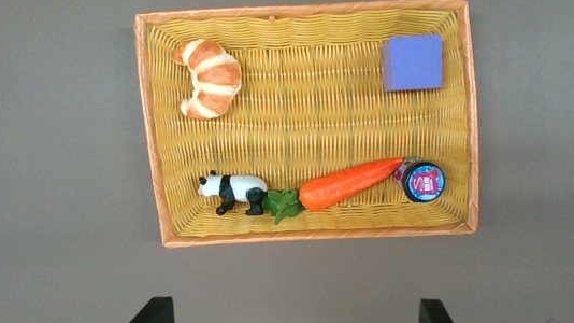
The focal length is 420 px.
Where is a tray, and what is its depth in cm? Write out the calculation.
Location: (313, 113)
Endpoints: (147, 130), (475, 114)
Span in pixels = √((475 − 147)² + (130 − 114)²) = 328 px
Actual span ≈ 39.5 cm
Depth = focal length × actual span / span in pixels = 420 × 39.5 / 328 = 50.6 cm
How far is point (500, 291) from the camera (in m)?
0.589
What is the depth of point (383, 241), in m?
0.580
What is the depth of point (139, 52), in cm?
48.9
